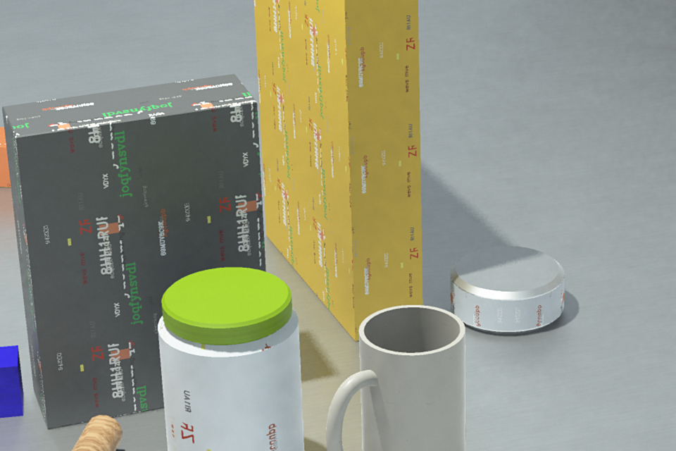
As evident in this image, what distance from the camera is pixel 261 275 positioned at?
1.258 metres

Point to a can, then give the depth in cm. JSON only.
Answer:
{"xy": [507, 289], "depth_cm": 143.2}

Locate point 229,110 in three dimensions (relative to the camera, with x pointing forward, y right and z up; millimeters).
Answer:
(1288, -71, 76)

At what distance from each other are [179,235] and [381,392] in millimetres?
196

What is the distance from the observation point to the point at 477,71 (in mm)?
1937

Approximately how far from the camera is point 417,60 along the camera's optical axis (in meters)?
1.368

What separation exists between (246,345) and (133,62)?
2.738 ft

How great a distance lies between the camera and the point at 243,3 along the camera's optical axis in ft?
7.047

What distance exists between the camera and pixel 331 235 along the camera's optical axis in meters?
1.449

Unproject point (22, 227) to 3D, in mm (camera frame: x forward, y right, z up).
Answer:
(1297, -209, -2)

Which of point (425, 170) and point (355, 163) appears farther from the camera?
point (425, 170)

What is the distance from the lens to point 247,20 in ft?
6.886

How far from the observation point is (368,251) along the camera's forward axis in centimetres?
141.4

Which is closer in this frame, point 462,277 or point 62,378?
point 62,378

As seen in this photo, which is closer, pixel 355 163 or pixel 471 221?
pixel 355 163

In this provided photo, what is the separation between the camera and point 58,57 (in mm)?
2012

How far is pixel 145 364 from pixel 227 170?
14.9 cm

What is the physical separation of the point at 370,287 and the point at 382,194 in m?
0.073
